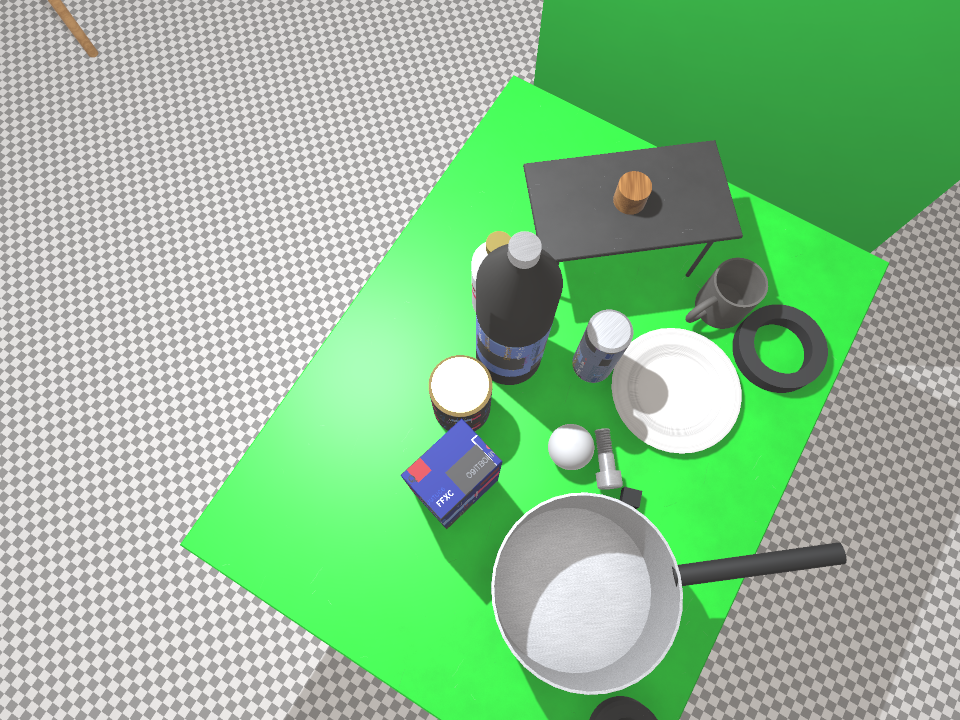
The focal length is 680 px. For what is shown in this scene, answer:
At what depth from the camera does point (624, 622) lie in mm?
809

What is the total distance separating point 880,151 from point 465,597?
0.810 meters

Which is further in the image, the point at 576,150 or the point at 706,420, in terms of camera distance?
the point at 576,150

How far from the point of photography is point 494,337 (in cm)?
74.1

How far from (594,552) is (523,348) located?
0.274 metres

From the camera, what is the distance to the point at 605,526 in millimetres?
842

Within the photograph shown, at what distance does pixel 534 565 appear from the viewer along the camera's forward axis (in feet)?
2.716

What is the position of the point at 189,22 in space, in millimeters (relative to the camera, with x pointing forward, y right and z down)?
(1961, -832, -966)

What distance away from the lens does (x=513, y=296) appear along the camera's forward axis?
65.6 centimetres

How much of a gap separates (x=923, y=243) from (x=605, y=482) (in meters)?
1.432

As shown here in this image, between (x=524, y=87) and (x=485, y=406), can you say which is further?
(x=524, y=87)

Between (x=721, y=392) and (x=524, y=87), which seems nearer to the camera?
(x=721, y=392)

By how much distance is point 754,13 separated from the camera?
2.827 ft

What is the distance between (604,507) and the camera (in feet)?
2.610

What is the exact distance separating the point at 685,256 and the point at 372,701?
43.65 inches

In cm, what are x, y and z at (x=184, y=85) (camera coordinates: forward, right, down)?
(189.6, -81.8, -76.0)

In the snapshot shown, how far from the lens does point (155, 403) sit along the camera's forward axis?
1.623 meters

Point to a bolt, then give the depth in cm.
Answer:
(606, 462), 84.5 cm
